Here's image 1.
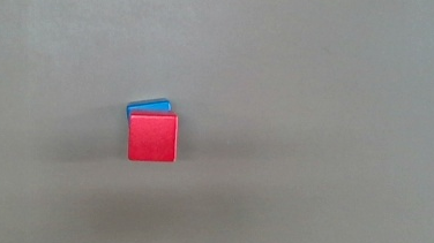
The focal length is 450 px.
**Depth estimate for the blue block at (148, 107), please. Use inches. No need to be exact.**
20 inches.

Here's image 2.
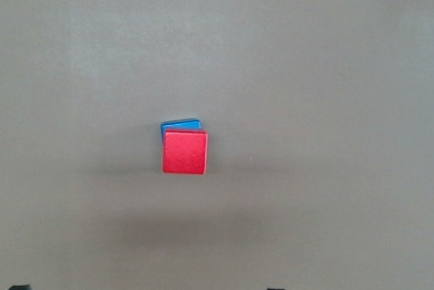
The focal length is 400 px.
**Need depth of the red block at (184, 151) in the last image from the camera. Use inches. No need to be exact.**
18 inches.

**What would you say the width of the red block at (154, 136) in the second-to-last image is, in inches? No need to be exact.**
2 inches.

